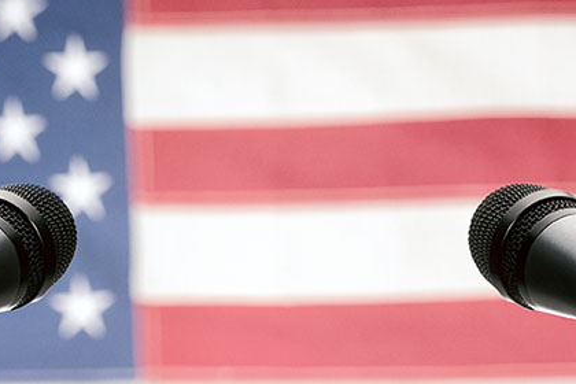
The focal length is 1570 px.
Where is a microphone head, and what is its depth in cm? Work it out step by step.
Position in the image: (512, 233)
Edges: (488, 280), (538, 185)
Span in the image = √((538 - 488)² + (280 - 185)²) = 107 px
True span ≈ 5.5 cm
Depth = focal length × true span / span in the image = 1570 × 5.5 / 107 = 80.7 cm
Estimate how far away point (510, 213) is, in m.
0.80
